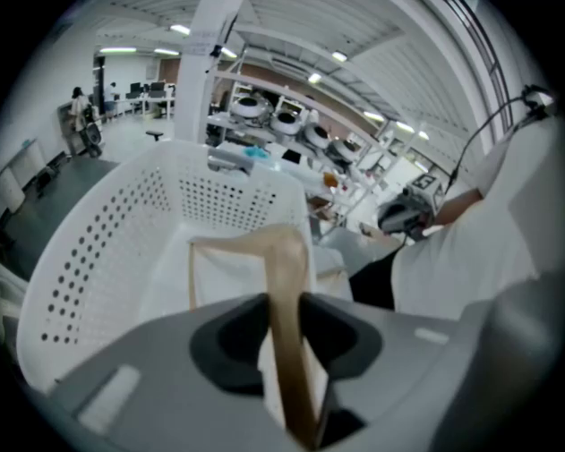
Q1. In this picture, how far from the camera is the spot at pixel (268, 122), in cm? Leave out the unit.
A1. 120.1

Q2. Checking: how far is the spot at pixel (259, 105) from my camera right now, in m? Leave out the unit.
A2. 1.012

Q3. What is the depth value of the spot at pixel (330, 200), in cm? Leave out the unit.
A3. 163.4

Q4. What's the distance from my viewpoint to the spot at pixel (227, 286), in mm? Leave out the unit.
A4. 255

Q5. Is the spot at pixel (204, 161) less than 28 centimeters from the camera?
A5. yes

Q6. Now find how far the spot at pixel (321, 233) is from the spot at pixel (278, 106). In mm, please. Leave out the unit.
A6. 5038

